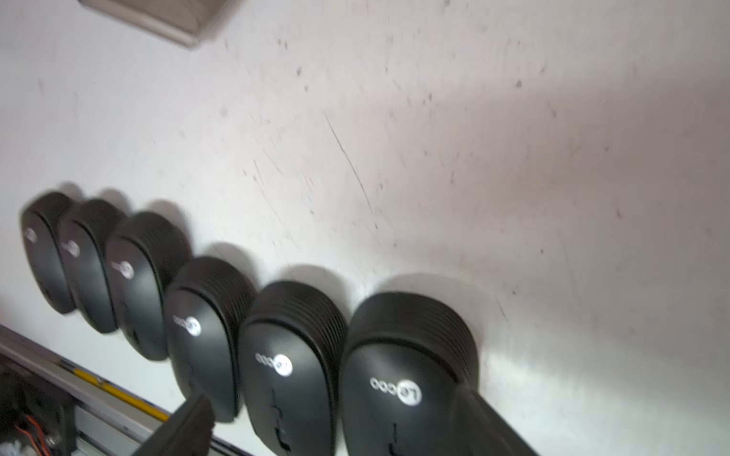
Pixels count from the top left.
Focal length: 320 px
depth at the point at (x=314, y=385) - 154 mm
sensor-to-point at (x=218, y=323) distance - 170 mm
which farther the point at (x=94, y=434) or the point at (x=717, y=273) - the point at (x=94, y=434)
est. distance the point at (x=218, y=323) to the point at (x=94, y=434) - 236 mm
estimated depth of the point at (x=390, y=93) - 153 mm
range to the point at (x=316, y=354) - 151 mm
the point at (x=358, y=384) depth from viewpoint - 144 mm
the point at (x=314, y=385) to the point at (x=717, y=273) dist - 159 mm
